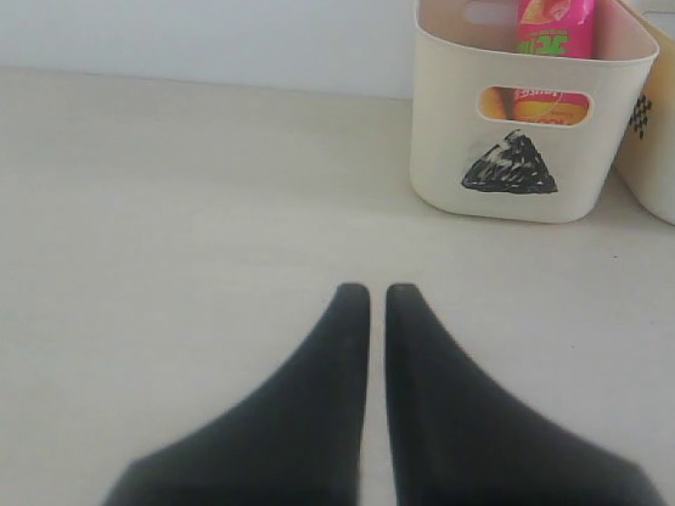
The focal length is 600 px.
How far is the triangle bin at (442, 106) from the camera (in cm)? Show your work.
Real size: about 15.9 cm
Edges: (414, 87), (633, 110)
Apparent size = sqrt((633 - 414)^2 + (110 - 87)^2) = 220 px
Distance = focal length * real size / apparent size = 600 * 15.9 / 220 = 43.4 cm
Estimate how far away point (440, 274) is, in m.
0.43
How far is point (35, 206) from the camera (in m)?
0.46
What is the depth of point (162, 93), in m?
0.65
